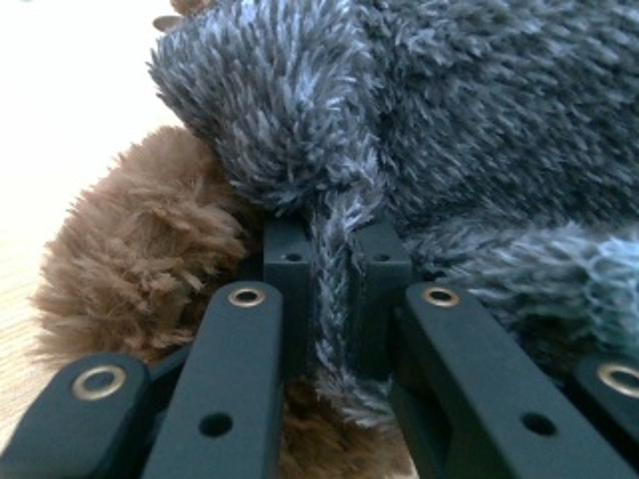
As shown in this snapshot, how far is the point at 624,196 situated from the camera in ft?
0.312

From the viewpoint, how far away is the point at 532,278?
0.084 metres

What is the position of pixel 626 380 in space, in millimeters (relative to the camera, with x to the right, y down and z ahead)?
(43, 20, 64)

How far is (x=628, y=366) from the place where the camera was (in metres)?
0.065

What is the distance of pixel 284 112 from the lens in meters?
0.092

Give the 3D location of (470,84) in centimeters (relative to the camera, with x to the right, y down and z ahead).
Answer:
(3.4, -3.5, 10.0)

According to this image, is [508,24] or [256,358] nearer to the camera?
[256,358]

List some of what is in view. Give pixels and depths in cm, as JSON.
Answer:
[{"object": "bear", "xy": [138, 240], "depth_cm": 9.8}, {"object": "grey sweater", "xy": [338, 262], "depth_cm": 9.3}]

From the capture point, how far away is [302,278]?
0.275ft

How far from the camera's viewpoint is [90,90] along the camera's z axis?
0.969 feet

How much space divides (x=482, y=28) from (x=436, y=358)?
0.075 m

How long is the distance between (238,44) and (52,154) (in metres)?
0.202

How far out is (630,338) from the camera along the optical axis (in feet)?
0.246

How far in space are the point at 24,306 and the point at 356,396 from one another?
0.523ft

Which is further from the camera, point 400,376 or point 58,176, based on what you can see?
point 58,176

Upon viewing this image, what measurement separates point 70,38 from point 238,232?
1.125ft

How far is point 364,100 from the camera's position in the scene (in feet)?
0.323

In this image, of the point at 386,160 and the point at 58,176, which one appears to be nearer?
the point at 386,160
